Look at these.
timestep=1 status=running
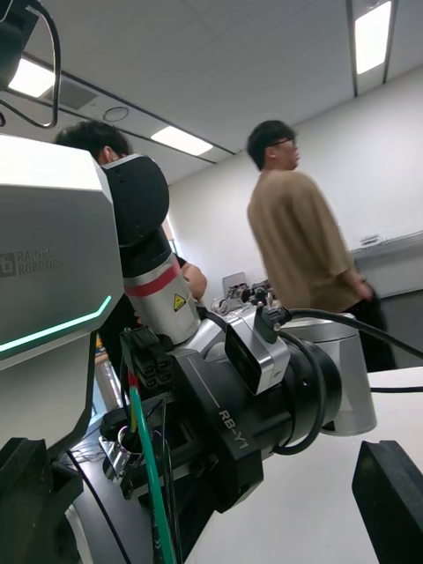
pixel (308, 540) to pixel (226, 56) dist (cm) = 329
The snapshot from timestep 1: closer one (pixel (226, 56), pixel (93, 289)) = pixel (93, 289)
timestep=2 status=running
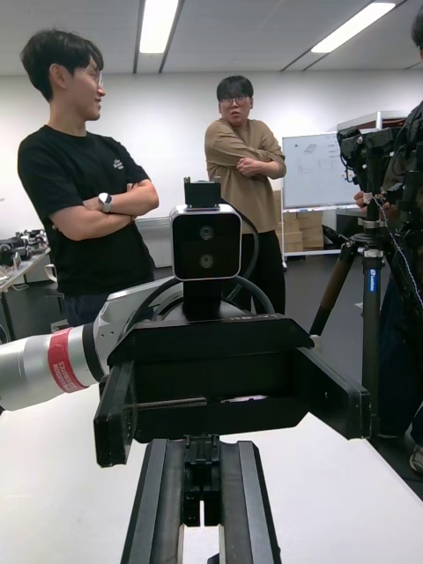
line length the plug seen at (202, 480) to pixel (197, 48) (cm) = 475
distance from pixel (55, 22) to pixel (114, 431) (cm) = 420
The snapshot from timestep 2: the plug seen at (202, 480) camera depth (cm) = 9
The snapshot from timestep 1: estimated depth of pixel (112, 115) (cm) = 326
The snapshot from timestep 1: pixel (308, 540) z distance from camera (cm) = 53
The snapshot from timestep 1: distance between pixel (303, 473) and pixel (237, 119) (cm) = 418
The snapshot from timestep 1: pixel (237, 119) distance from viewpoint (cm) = 414
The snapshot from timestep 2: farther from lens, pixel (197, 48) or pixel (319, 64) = pixel (319, 64)
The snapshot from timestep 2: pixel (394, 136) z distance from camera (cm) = 81
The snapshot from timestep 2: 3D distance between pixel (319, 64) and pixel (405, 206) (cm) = 499
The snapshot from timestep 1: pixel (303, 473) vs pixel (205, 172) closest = pixel (303, 473)
